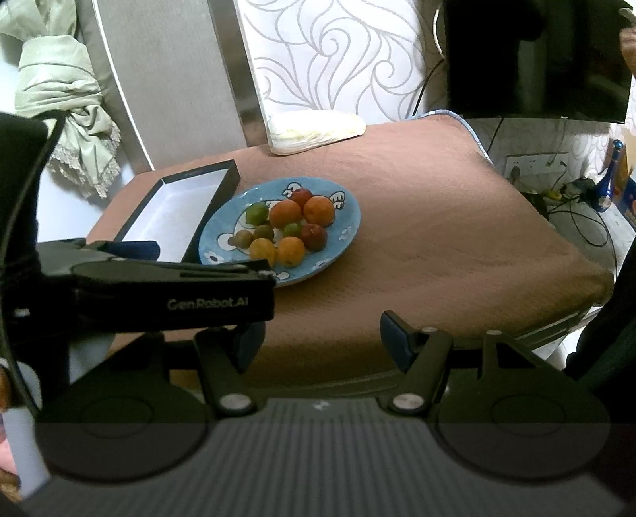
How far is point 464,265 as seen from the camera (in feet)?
0.966

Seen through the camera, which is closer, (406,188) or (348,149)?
(406,188)

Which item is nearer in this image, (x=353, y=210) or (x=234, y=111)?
(x=353, y=210)

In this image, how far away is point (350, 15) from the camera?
21.17 inches

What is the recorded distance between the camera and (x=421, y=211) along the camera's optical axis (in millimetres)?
375

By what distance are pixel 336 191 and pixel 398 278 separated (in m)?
0.154

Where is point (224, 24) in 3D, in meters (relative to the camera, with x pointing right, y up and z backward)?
(-0.208, 0.470, -0.476)

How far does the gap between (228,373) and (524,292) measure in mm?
287

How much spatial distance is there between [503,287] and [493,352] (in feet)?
0.743

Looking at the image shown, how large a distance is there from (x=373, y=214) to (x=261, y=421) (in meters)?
0.353

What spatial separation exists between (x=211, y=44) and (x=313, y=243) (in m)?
0.524

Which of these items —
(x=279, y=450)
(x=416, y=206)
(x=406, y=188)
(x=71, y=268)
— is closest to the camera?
(x=279, y=450)

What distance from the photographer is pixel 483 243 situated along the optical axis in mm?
313

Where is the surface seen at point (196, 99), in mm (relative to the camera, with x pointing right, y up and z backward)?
(-294, 341, -590)

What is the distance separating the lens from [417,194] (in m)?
0.404

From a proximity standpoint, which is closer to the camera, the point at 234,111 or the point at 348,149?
the point at 348,149

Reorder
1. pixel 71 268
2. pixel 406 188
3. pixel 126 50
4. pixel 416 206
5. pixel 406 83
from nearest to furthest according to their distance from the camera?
1. pixel 71 268
2. pixel 416 206
3. pixel 406 188
4. pixel 126 50
5. pixel 406 83

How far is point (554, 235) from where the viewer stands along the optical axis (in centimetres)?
30.1

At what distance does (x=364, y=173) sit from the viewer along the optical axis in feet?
1.542

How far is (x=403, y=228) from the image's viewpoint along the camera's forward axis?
35.6 centimetres

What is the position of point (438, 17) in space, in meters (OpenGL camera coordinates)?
(0.265, 0.516, -0.484)

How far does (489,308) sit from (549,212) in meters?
0.905

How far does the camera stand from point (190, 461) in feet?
0.119
